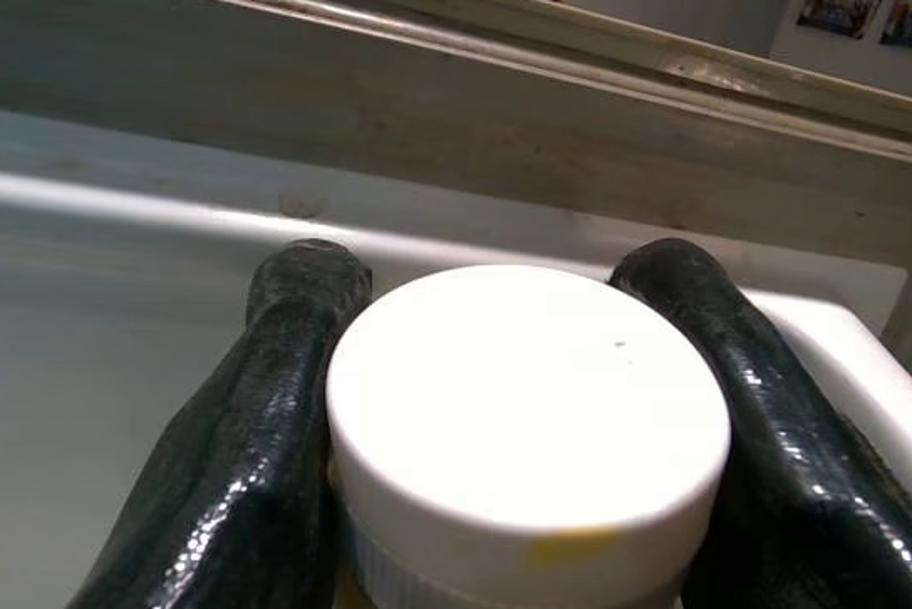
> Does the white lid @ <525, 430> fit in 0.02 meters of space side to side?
No
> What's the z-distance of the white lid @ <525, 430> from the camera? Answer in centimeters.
It's about 6.1 centimeters away.
